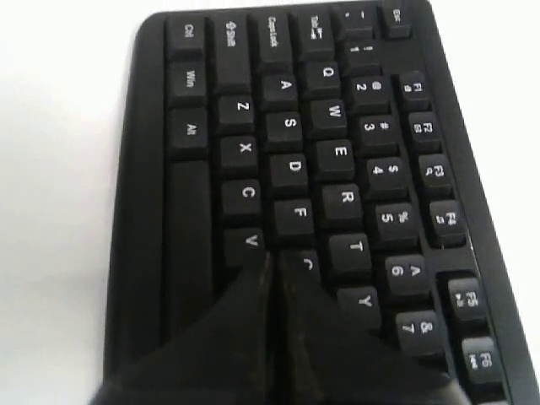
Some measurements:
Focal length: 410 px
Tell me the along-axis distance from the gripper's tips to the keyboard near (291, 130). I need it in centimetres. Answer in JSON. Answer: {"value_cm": 6.5}
